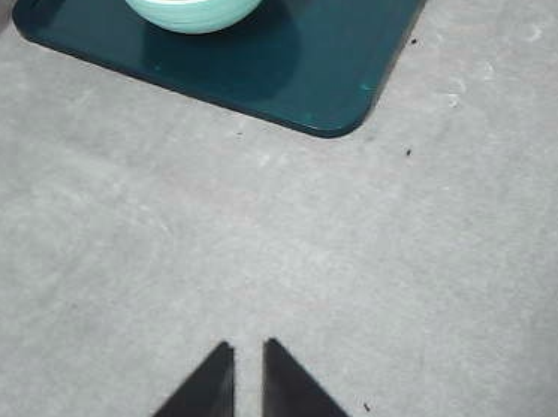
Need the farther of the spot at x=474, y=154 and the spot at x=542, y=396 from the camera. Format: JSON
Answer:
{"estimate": "spot at x=474, y=154"}
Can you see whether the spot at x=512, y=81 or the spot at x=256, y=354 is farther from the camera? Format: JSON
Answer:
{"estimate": "spot at x=512, y=81"}
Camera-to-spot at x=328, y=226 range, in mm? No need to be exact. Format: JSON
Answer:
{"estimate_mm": 386}
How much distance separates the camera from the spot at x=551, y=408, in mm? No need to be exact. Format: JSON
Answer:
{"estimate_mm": 332}
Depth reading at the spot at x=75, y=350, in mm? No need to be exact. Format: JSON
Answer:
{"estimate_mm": 363}
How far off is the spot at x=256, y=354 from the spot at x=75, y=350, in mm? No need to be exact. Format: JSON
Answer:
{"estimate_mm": 99}
